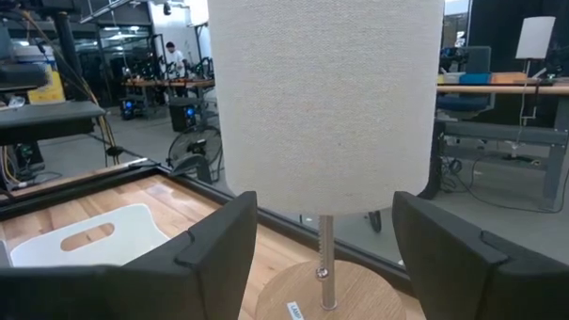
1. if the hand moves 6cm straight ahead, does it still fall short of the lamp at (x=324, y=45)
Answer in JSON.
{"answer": true}
